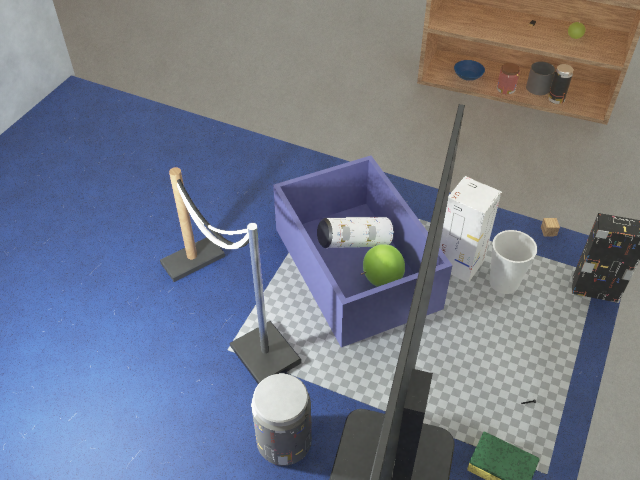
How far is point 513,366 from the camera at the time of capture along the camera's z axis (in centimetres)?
120.8

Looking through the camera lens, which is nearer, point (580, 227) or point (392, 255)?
point (392, 255)

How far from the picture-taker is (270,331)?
1238 millimetres

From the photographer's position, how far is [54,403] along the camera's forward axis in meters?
1.165

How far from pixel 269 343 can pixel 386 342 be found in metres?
0.199

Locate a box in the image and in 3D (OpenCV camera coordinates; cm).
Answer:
[608,258], at (48.6, 3.1, 122.3)

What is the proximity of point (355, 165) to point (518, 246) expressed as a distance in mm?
333

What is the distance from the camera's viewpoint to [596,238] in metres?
1.198

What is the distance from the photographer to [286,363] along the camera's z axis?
1.195 m

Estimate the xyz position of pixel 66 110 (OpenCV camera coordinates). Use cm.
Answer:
(-58.4, -29.8, 167.4)

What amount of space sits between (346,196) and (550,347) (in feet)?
1.546

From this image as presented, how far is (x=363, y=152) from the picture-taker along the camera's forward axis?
2.606 meters

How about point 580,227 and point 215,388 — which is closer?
point 215,388

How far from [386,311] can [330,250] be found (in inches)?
8.37

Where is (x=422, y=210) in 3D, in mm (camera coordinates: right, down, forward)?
(205, -59, 1454)

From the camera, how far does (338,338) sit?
1232 mm

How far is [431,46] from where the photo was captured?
2.872 m

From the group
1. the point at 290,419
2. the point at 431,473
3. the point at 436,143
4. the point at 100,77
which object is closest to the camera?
the point at 290,419
